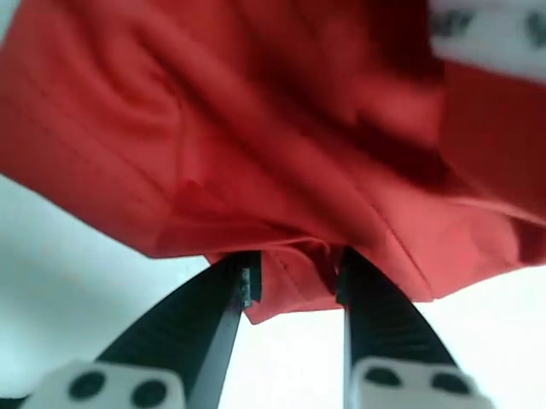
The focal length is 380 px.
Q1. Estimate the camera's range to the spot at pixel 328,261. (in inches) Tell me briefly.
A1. About 5.0 inches from the camera.

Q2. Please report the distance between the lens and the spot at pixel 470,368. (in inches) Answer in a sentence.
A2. Its depth is about 5.6 inches.

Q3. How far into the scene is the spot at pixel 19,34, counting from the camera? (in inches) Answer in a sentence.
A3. I'd estimate 3.8 inches.

